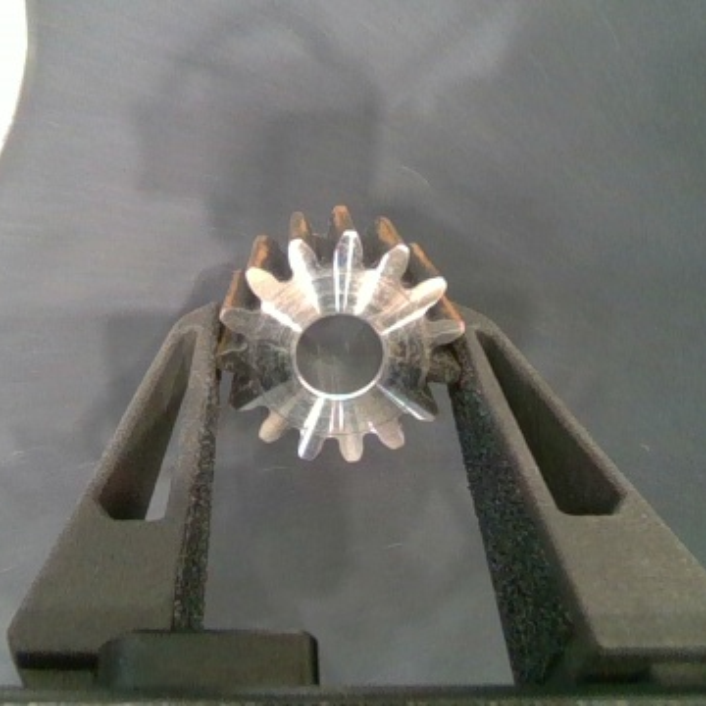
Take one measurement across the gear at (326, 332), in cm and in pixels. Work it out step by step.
Actual size ~ 3.6 cm
Opposite edges: (228, 300), (428, 366)
Size in pixels = sqrt((428 - 228)**2 + (366 - 300)**2) = 211 px
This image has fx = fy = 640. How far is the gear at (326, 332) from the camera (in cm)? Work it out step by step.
Distance = focal length * actual size / size in pixels = 640 * 3.6 / 211 = 10.9 cm
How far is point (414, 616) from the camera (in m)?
0.215
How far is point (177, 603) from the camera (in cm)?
6.9
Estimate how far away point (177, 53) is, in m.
0.159
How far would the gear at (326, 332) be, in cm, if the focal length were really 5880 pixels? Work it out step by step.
Distance = focal length * actual size / size in pixels = 5880 * 3.6 / 211 = 100.3 cm
